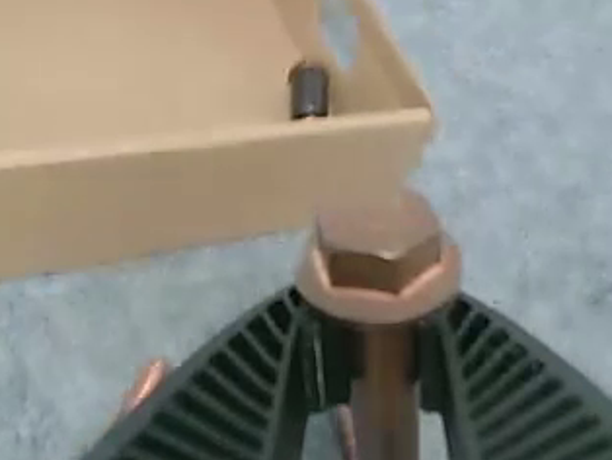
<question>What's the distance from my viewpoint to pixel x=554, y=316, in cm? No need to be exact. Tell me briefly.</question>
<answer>36 centimetres, roughly.</answer>
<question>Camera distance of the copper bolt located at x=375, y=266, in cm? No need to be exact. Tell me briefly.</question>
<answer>Around 11 centimetres.</answer>
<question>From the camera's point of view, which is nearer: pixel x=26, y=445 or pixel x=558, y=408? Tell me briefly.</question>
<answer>Pixel x=558, y=408, by the look of it.</answer>
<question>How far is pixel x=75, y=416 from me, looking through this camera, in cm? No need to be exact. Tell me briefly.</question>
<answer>That's 28 centimetres.</answer>
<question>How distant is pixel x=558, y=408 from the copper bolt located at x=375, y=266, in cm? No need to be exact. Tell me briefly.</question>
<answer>They're about 3 centimetres apart.</answer>
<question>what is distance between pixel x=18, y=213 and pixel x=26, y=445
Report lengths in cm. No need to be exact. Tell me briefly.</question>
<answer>Estimated: 7 centimetres.</answer>
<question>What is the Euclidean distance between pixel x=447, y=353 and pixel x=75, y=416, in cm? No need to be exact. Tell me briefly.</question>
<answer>Roughly 19 centimetres in a straight line.</answer>
